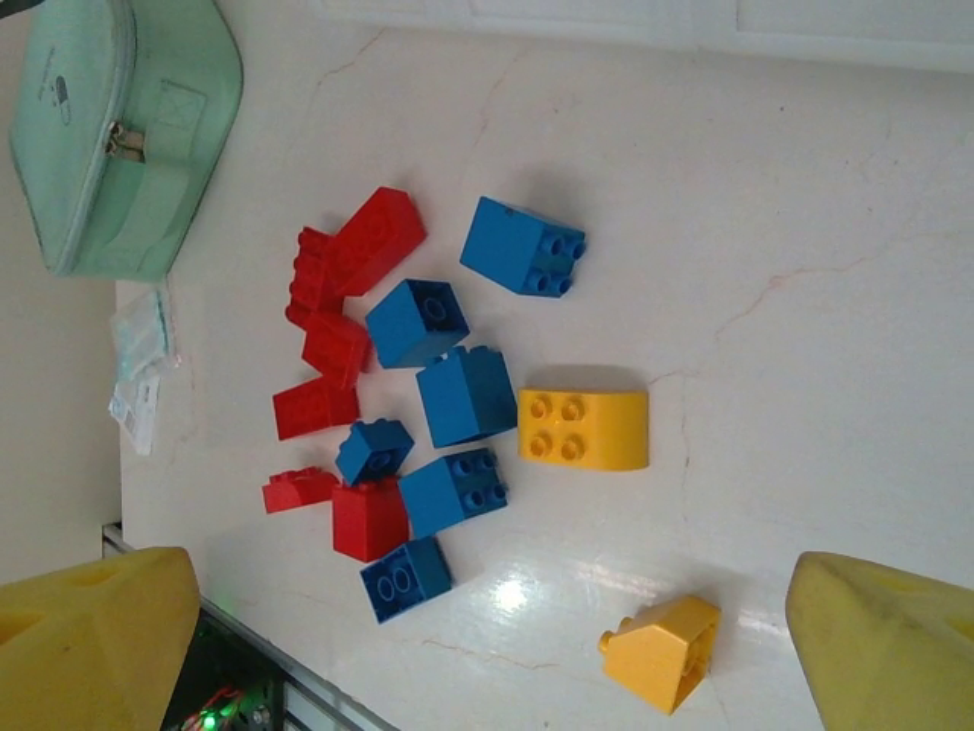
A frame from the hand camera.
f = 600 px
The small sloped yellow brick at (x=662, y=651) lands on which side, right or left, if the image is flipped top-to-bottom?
Right.

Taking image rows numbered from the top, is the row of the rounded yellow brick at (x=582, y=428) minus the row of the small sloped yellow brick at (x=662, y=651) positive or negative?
Negative.

